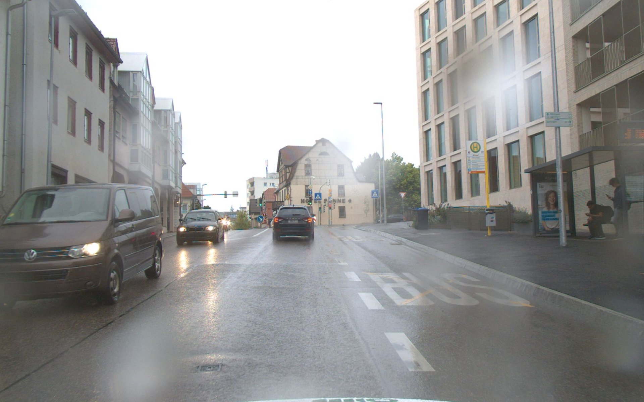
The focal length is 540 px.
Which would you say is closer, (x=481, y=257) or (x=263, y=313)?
(x=263, y=313)

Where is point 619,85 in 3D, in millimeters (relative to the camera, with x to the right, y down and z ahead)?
(11627, -4265, 21534)

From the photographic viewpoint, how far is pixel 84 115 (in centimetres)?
2294

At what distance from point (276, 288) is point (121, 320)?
122 inches

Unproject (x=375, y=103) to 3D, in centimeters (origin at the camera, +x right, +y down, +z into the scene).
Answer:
(419, -790, 4731)

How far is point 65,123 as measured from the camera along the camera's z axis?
20.9 metres

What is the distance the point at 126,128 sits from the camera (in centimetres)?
2979

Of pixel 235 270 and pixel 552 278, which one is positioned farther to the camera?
pixel 235 270

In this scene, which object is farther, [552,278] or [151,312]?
[552,278]

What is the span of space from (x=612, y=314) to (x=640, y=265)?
4.68 metres

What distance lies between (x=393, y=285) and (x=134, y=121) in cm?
2437

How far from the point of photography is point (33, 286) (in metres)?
8.13

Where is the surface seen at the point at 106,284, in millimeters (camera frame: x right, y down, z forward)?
(-3510, 1310, 8607)

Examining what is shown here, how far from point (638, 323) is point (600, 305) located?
0.87m

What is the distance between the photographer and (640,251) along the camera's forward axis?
1298cm

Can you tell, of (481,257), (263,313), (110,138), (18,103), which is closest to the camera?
(263,313)

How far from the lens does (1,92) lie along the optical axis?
16.0 meters

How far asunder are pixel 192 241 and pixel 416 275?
1330 centimetres

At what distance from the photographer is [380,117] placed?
52.4m

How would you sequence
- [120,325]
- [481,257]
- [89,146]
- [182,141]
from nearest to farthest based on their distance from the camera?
[120,325] < [481,257] < [89,146] < [182,141]

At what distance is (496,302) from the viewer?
844 cm

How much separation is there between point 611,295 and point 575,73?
1782cm

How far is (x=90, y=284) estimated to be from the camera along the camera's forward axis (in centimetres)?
840
